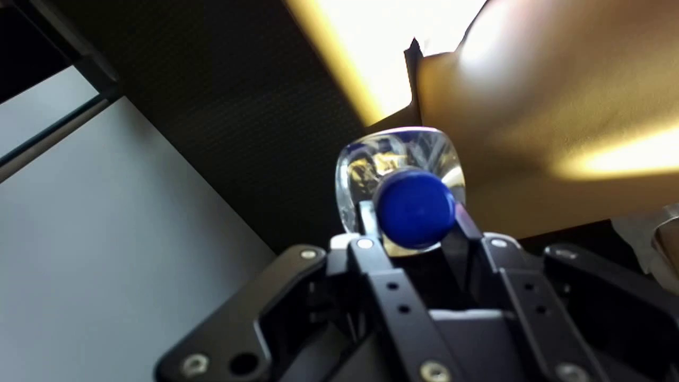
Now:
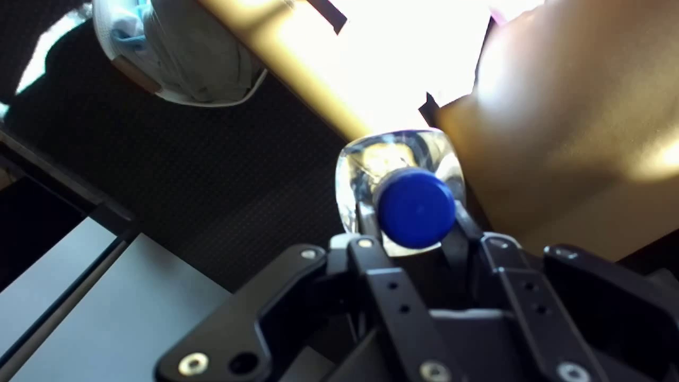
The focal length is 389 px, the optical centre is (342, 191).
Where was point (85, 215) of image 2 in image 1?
[69, 63]
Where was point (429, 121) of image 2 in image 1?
[411, 68]
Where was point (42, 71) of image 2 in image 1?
out of view
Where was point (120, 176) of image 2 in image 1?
[110, 32]
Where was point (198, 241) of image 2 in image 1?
[179, 119]
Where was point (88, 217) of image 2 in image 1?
[72, 66]
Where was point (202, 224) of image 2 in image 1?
[185, 104]
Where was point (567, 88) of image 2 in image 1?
[535, 75]
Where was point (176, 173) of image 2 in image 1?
[168, 45]
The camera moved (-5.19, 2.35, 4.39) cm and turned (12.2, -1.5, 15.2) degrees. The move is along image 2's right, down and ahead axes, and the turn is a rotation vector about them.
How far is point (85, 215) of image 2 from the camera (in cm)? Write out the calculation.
In image 1: (69, 63)
Lens distortion: small
Corrected for the turn = (69, 63) rotated by (-12.2, 1.5, -15.2) degrees = (79, 221)
Shift in x = 79 - 85 = -6 px, too small to triangulate
Depth by eye ≈ 149.7 cm
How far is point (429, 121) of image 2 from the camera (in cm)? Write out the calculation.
In image 1: (411, 68)
Lens distortion: small
Corrected for the turn = (411, 68) rotated by (-12.2, 1.5, -15.2) degrees = (395, 139)
Shift in x = 395 - 429 = -34 px
Pixels from centre = 395 - 342 = 53 px
Depth = (focal length × move right - pixels from centre × move ahead) / shift = (389 × (-5.19) - 53 × 4.39) / (-34) = (-2018.91 - 232.67) / (-34) = -2251.58 / (-34) = 66.2 cm
